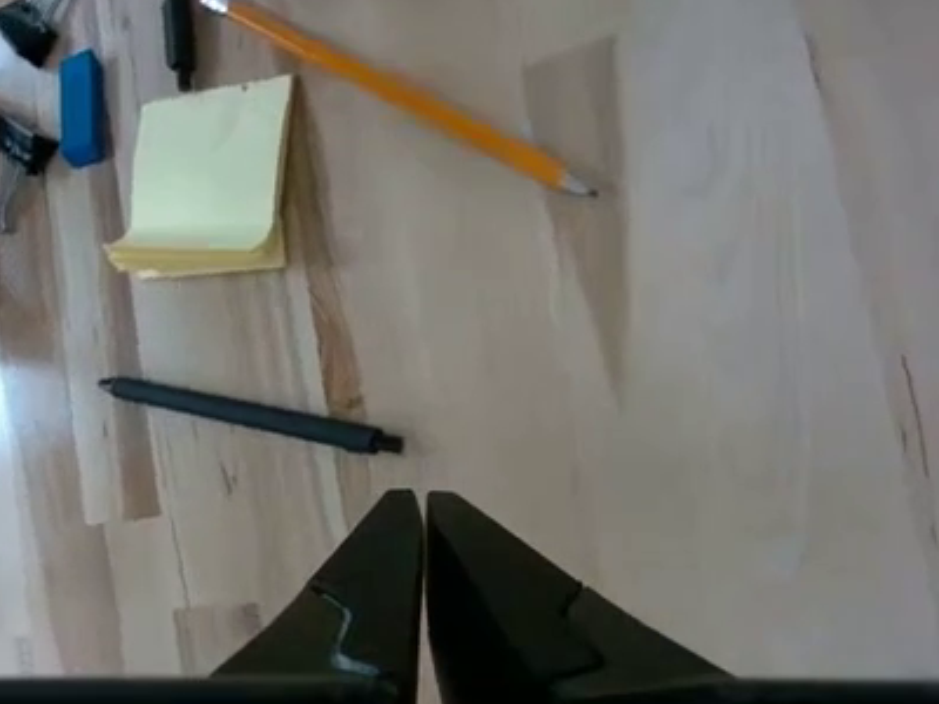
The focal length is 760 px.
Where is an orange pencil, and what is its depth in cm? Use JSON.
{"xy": [402, 95], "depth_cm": 27.4}
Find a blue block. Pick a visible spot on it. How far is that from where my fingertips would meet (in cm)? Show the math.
Where the fingertips would meet: at (435, 531), depth ≈ 11.0 cm
Blue block: at (85, 111), depth ≈ 33.8 cm
Ahead = object depth − fingertip depth = 33.8 − 11.0 = 22.8 cm
Right of the fingertips ≈ -13.5 cm
Down from the fingertips ≈ -14.8 cm
Total distance = √(ahead² + right² + down²) = √(22.8² + (-13.5)² + (-14.8)²) = 30.4 cm
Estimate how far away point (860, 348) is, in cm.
21.2
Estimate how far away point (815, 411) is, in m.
0.216
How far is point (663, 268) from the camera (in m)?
0.236
